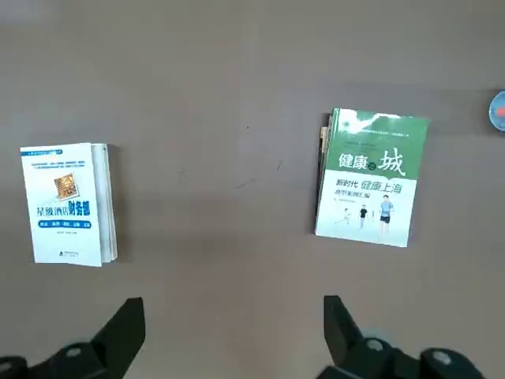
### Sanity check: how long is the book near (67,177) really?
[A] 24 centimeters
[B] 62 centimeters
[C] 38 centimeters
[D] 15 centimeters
A

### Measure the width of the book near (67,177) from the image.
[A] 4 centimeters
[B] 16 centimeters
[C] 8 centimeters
B

